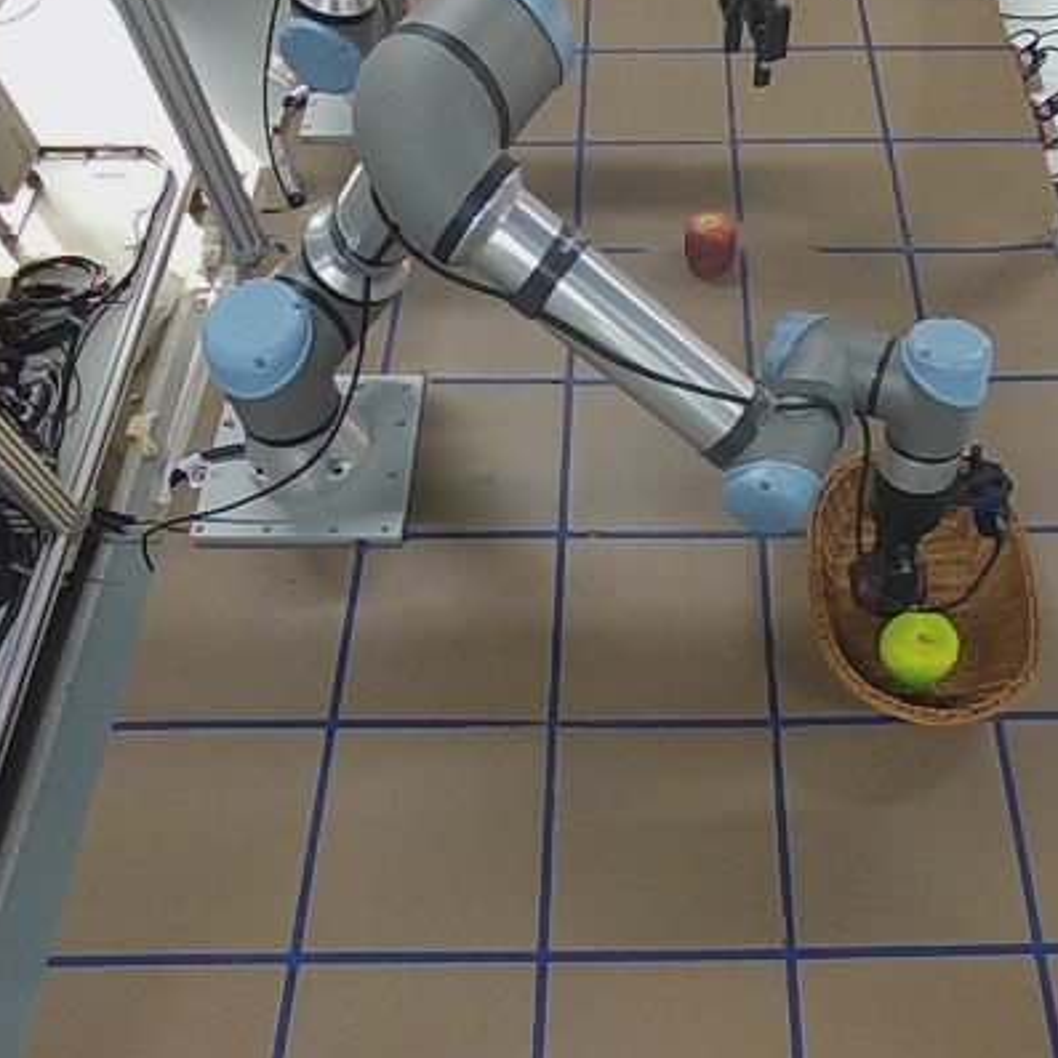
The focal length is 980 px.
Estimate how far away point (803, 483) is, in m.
0.81
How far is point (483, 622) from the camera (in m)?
1.12
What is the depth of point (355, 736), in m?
1.06
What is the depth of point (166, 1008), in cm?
92.7
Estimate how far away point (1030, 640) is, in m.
1.04
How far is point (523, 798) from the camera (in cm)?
102.5
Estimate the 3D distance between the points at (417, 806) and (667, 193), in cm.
98.3
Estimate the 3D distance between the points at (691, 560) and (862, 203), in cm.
67.2
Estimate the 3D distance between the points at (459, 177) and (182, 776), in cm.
69.2
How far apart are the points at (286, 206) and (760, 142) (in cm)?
73.2
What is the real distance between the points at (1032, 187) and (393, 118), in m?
1.12
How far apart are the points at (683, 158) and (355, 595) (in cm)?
86.0
